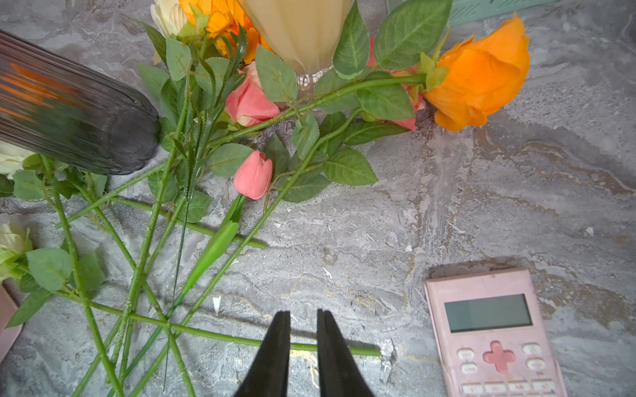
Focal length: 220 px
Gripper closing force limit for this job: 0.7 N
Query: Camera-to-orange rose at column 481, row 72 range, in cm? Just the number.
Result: 15.8
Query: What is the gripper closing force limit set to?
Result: The gripper closing force limit is set to 0.7 N.
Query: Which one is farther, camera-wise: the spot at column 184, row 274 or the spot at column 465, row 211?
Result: spot at column 184, row 274
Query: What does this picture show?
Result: Flowers with long green stems lie on a grey marbled surface beside a dark ribbed glass vase and a pink calculator-like device, with black gripper tips at the bottom edge.
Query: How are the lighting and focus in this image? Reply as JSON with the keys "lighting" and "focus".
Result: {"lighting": "bright", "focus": "slightly soft"}
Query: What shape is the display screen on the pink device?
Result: Rectangular
